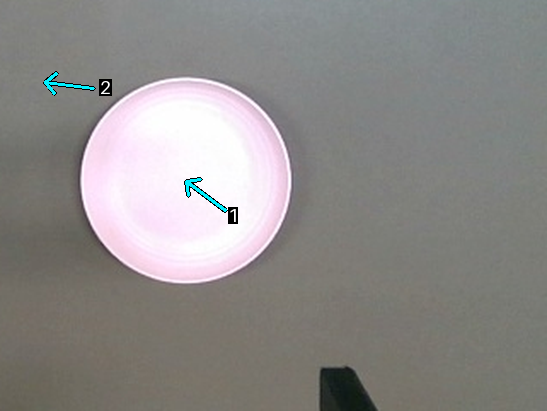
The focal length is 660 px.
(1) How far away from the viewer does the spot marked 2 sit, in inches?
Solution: Around 23.5 inches
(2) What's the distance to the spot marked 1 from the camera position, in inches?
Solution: Around 24.6 inches
